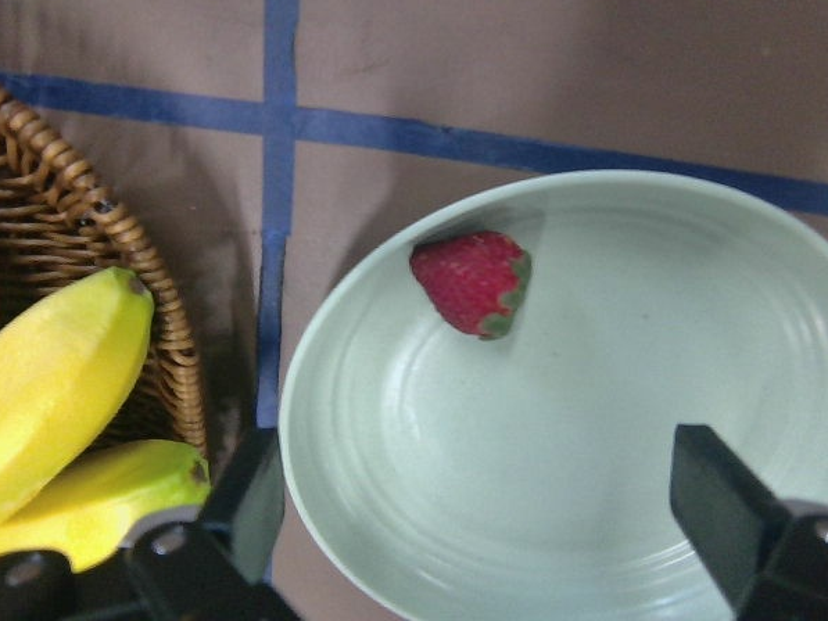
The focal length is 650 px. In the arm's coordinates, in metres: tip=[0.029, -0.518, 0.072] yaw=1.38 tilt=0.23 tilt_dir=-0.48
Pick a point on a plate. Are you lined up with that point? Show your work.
Plate: pixel (477, 478)
Going straight down, the gripper lands at: (478, 329)
Error right in the picture ~ 0.001 m
Error up in the picture ~ -0.065 m
Picture right, in the arm's axes = (cos(yaw), sin(yaw)) = (cos(1.38), sin(1.38)) = (0.190, 0.982)
Picture up, in the arm's axes = (-sin(yaw), cos(yaw)) = (-0.982, 0.190)
Move = error right * picture right + error up * picture up = 0.001 * (0.190, 0.982) + (-0.065) * (-0.982, 0.190) = (0.064, -0.011) m
Target = tip + move = (0.029, -0.518) + (0.064, -0.011) = (0.093, -0.529) m
Length of the move = sqrt(0.064**2 + (-0.011)**2) = 0.065 m
Lined up (within 0.02 m)? 0.065 >= 0.02, so no
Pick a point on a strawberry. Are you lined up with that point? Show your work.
Strawberry: pixel (475, 275)
Going straight down, the gripper lands at: (478, 329)
Error right in the picture ~ -0.001 m
Error up in the picture ~ 0.029 m
Picture right, in the arm's axes = (cos(yaw), sin(yaw)) = (cos(1.38), sin(1.38)) = (0.190, 0.982)
Picture up, in the arm's axes = (-sin(yaw), cos(yaw)) = (-0.982, 0.190)
Move = error right * picture right + error up * picture up = -0.001 * (0.190, 0.982) + 0.029 * (-0.982, 0.190) = (-0.029, 0.005) m
Target = tip + move = (0.029, -0.518) + (-0.029, 0.005) = (0.000, -0.513) m
Length of the move = sqrt((-0.029)**2 + 0.005**2) = 0.029 m
Lined up (within 0.02 m)? 0.029 >= 0.02, so no
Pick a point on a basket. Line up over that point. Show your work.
Basket: pixel (49, 225)
Going straight down, the gripper lands at: (478, 329)
Error right in the picture ~ -0.135 m
Error up in the picture ~ 0.037 m
Picture right, in the arm's axes = (cos(yaw), sin(yaw)) = (cos(1.38), sin(1.38)) = (0.190, 0.982)
Picture up, in the arm's axes = (-sin(yaw), cos(yaw)) = (-0.982, 0.190)
Move = error right * picture right + error up * picture up = -0.135 * (0.190, 0.982) + 0.037 * (-0.982, 0.190) = (-0.062, -0.126) m
Target = tip + move = (0.029, -0.518) + (-0.062, -0.126) = (-0.033, -0.644) m
Length of the move = sqrt((-0.062)**2 + (-0.126)**2) = 0.140 m
Lined up to begin with (within 0.02 m)? 0.140 >= 0.02, so no
